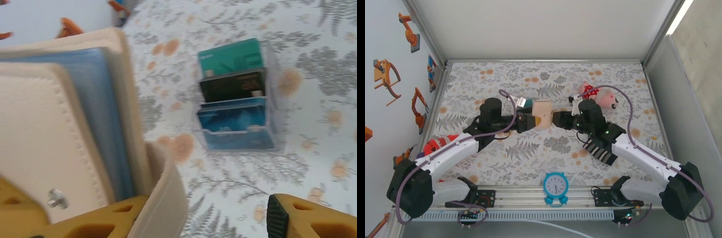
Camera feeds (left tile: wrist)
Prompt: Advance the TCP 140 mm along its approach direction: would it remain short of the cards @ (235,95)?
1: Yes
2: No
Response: 1

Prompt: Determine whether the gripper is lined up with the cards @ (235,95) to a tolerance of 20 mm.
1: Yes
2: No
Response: 2

